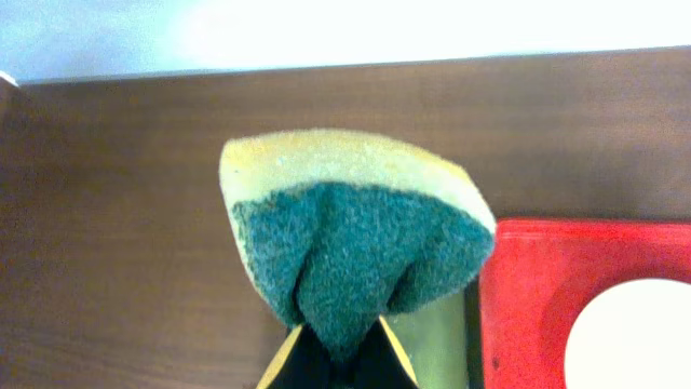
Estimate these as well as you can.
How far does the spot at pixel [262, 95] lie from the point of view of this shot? Seen from the camera, the spot at pixel [262, 95] lies at a depth of 0.484 meters.
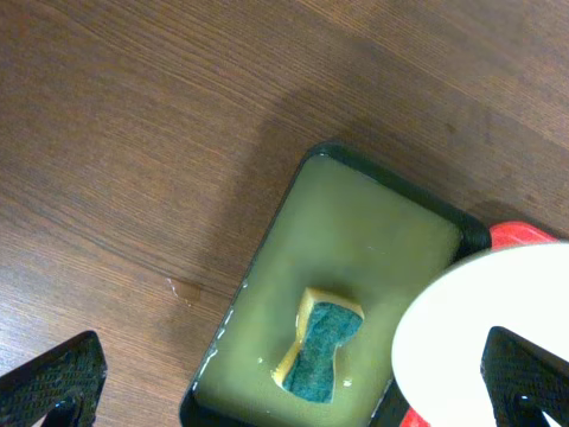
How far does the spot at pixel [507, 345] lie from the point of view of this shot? Seen from the camera, the spot at pixel [507, 345] lies at a depth of 0.083 meters.
